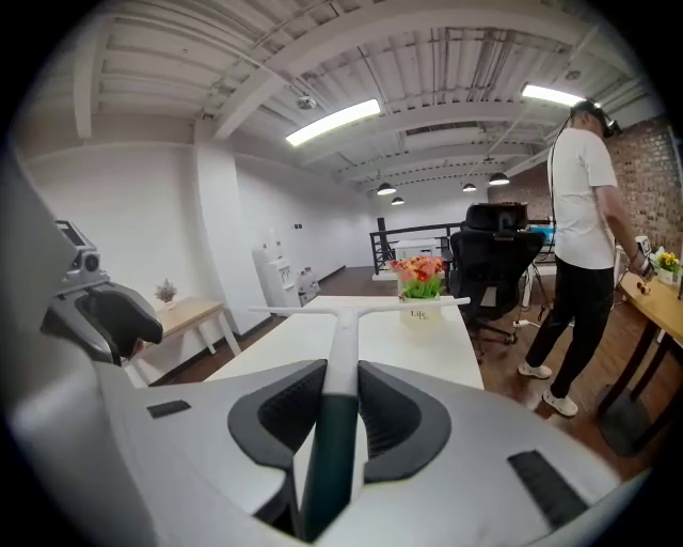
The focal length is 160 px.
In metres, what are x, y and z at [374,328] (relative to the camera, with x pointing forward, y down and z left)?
(0.448, 0.156, -0.090)

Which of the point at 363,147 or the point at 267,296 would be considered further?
the point at 363,147

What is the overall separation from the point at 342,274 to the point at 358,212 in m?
2.54

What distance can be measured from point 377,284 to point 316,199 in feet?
7.73

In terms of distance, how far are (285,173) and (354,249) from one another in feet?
10.21

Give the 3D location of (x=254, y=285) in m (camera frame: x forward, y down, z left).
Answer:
(1.928, 0.145, 1.143)

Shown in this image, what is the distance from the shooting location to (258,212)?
224.9 cm

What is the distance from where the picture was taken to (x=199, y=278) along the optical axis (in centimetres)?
151.3

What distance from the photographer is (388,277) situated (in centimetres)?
302.0

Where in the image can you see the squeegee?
(340, 354)

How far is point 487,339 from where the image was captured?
1.03 meters

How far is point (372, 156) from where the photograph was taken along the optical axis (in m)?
3.56

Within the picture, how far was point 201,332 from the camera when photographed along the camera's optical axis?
1.45m

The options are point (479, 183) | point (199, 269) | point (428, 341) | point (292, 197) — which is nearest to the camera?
point (428, 341)

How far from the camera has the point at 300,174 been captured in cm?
301.8

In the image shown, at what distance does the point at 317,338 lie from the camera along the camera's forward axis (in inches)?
17.68

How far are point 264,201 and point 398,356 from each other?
9.163 feet

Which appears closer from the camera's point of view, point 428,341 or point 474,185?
point 428,341
